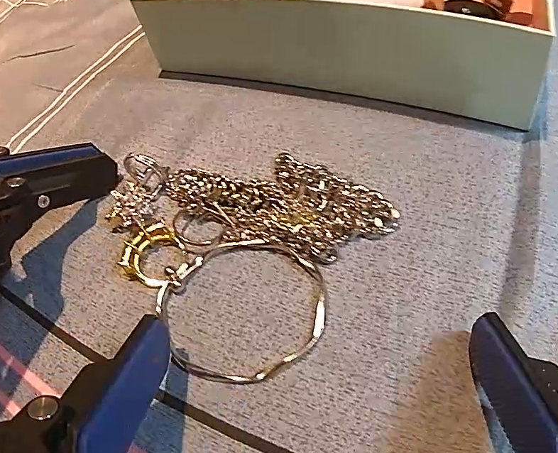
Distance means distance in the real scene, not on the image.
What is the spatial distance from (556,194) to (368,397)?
3.94 inches

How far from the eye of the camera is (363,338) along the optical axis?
124mm

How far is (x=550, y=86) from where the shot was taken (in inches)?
6.60

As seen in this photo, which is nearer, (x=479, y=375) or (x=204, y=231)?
(x=479, y=375)

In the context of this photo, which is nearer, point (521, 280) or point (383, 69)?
point (521, 280)

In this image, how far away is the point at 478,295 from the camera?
12.4cm

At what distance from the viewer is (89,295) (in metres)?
0.150

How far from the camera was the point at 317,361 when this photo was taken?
0.403 ft

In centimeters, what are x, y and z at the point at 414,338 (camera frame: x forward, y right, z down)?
(12.1, 3.9, 3.3)

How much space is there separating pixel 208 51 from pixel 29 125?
0.446 feet

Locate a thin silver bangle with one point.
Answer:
(246,308)

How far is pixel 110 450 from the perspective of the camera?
0.075m

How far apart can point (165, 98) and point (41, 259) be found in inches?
4.07

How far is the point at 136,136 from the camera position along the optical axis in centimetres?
20.0

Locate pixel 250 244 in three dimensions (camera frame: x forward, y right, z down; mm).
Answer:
(151, -10, 6)

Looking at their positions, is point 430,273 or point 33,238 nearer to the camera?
point 430,273

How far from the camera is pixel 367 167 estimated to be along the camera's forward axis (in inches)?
6.37

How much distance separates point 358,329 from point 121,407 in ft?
0.236
